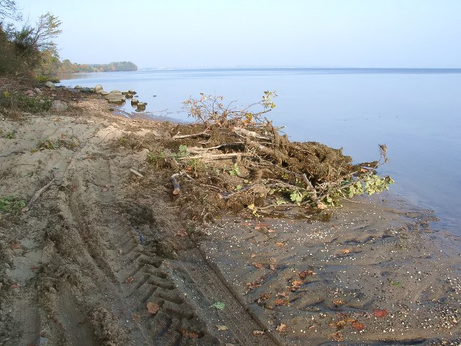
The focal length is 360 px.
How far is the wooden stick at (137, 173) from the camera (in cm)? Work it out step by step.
Edge pixels: (130, 168), (143, 177)
Real span ~ 30.8 cm
Apparent span = sqrt((143 - 130)**2 + (177 - 168)**2) = 16 px
Distance from the camera = focal length * real span / apparent span = 360 * 30.8 / 16 = 693.0 cm
